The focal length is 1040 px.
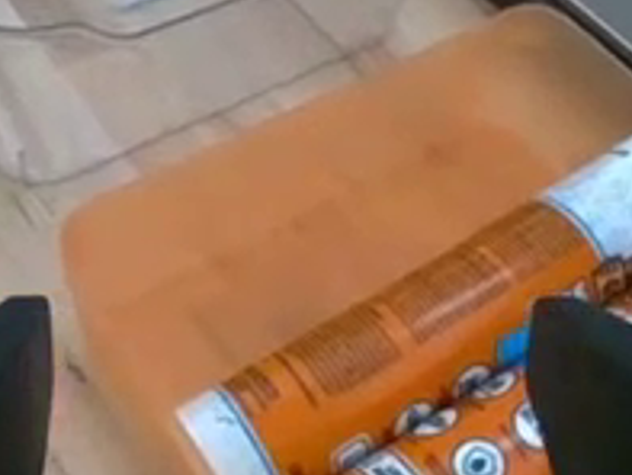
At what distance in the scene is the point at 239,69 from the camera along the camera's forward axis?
515mm

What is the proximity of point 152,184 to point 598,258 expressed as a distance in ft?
0.539

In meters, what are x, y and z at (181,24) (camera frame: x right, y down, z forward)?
(-0.068, -0.107, 0.511)

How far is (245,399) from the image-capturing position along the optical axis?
0.358 m

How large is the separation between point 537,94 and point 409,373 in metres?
0.194

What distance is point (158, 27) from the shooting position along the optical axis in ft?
1.683

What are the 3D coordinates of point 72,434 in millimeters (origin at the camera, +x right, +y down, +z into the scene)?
(-93, 74, 393)

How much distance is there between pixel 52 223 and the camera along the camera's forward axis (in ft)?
1.460

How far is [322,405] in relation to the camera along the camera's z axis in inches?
14.07

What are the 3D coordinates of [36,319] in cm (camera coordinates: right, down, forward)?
(-2.7, 0.8, 10.0)

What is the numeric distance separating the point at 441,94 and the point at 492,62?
31mm

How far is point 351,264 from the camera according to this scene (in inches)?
17.93

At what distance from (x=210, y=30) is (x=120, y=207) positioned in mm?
169

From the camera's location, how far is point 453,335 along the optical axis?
0.373 m

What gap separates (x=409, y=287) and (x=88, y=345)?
0.127 m

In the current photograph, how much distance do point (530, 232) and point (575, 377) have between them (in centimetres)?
29.9

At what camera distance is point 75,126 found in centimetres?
47.8

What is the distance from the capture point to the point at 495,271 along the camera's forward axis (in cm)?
38.5
